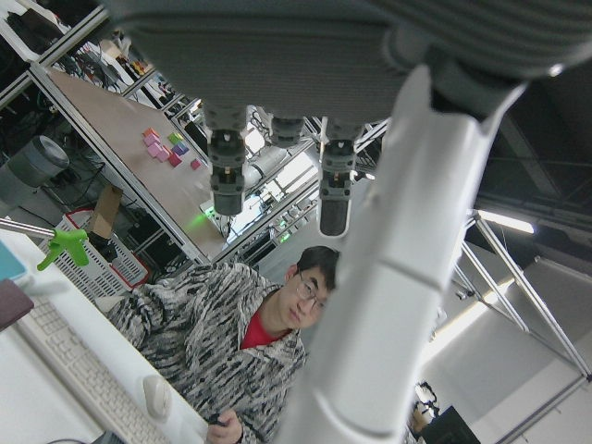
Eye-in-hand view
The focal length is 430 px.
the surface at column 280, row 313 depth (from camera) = 127.7 centimetres.
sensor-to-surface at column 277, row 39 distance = 8.3 centimetres.
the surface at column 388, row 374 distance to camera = 6.6 centimetres.
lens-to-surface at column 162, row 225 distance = 203.7 centimetres.
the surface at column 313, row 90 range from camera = 10.1 centimetres.
